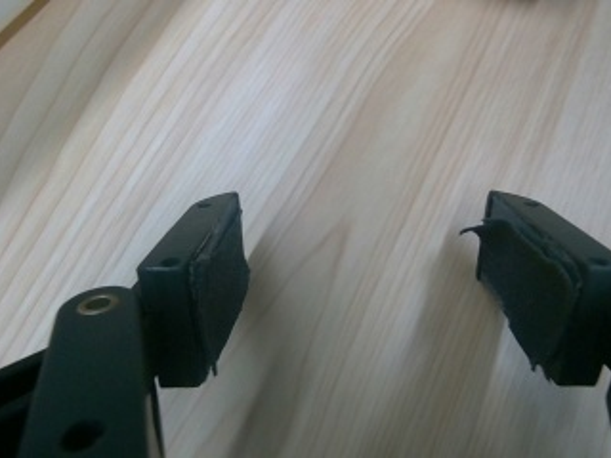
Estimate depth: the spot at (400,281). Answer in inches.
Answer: 4.1
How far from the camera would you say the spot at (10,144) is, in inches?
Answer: 5.0
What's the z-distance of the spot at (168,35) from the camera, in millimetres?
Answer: 138
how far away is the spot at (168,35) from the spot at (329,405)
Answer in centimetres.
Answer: 12.3
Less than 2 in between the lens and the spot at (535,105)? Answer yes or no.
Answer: No
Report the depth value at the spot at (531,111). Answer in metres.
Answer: 0.118
